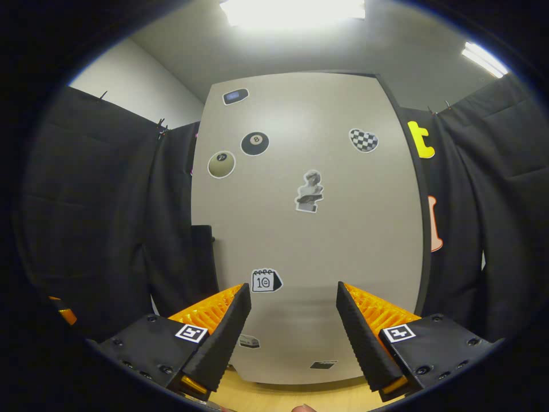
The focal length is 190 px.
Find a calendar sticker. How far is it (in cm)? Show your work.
Location: (265, 280)
Edge pixels: (251, 280), (282, 280)
Apparent size = 282 - 251 = 31 px
Real size ~ 4.2 cm
Distance = focal length * real size / apparent size = 190 * 4.2 / 31 = 25.7 cm
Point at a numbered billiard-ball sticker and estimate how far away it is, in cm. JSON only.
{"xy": [254, 143], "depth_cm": 26.0}
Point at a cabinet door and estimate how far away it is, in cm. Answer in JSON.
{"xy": [307, 229], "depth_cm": 24.3}
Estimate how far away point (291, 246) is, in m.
0.244
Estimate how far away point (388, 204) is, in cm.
23.4
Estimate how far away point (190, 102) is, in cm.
157.0
